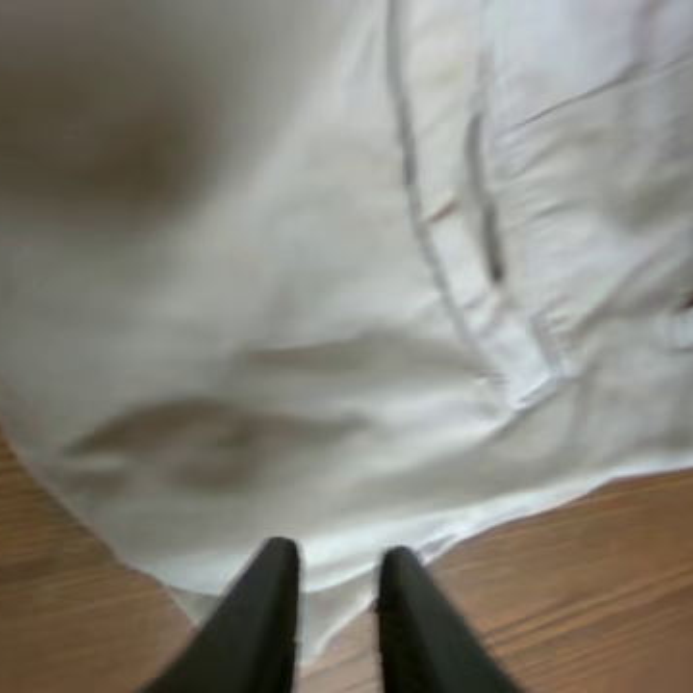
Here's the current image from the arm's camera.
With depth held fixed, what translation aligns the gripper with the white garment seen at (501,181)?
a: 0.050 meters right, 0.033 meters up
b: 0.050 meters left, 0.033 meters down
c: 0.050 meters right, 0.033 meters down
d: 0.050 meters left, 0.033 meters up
a
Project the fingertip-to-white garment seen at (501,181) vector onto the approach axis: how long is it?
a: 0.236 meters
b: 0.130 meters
b
